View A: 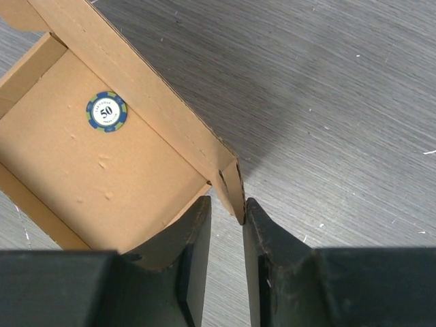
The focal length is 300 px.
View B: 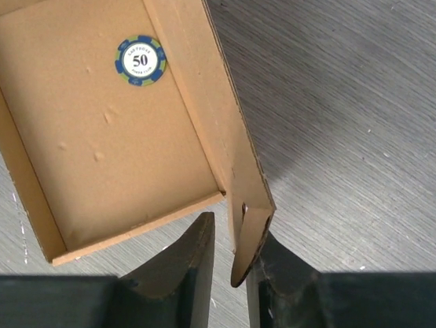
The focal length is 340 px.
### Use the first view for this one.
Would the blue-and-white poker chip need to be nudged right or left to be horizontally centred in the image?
right

